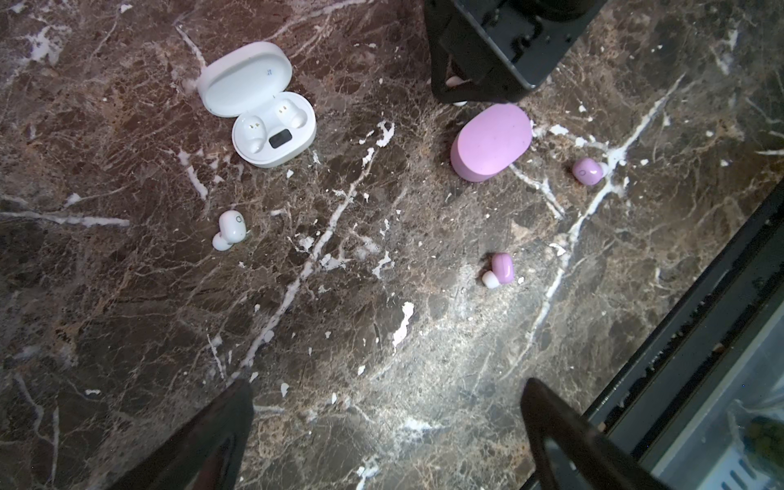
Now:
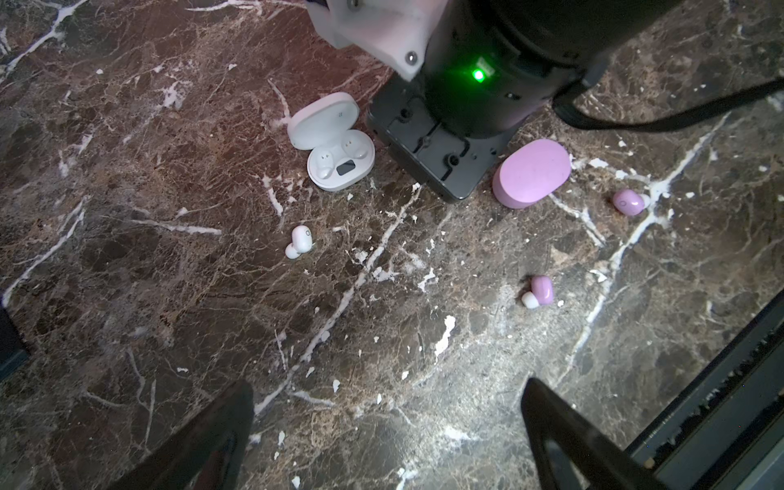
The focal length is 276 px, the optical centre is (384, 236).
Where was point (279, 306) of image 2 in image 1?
[211, 307]
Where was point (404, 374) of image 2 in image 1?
[361, 369]
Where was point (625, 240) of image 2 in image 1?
[583, 211]
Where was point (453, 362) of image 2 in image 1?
[412, 351]
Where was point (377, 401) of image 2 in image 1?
[332, 400]
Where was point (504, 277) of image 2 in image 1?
[464, 257]
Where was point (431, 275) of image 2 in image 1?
[387, 259]
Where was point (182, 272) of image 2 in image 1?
[81, 275]
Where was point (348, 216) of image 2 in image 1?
[289, 196]
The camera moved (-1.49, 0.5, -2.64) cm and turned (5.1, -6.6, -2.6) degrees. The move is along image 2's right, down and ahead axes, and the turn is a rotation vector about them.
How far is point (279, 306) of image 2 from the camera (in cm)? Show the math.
Match in image 1: (211, 307)
Lens distortion: small
Without the rotation = (211, 307) rotated by (-5.1, 6.6, 2.6) degrees = (245, 321)
Disparity in x = 245 - 279 = -34 px
Pixels from centre = 245 - 384 = -139 px
Depth = (focal length × move right - pixels from centre × move ahead) / disparity = (276 × (-1.49) - (-139) × (-2.64)) / (-34) = (-411.24 - 366.96) / (-34) = -778.2 / (-34) = 22.9 cm
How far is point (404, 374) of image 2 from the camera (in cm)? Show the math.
Match in image 1: (361, 369)
Lens distortion: small, but non-square pixels can throw off triangulation
Depth by eye ≈ 21.7 cm
